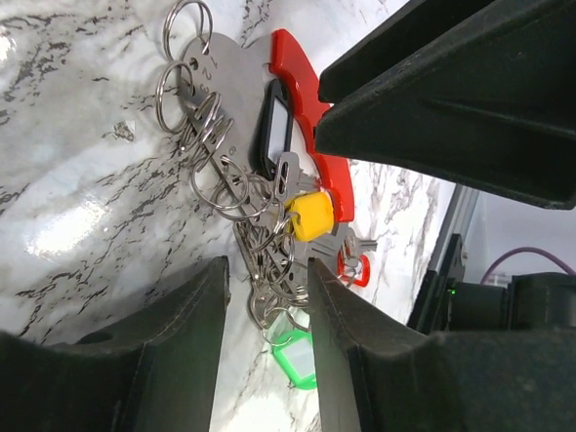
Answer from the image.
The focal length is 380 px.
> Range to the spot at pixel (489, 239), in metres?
0.710 m from the camera.
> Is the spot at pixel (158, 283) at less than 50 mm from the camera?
No
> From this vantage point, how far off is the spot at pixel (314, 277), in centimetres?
Looks like 12.3 cm.
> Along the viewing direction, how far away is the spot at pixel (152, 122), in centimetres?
Maybe 12.6 cm.
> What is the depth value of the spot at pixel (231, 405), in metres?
Somewhere near 0.161 m.
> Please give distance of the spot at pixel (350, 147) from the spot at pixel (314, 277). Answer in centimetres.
4.4 cm
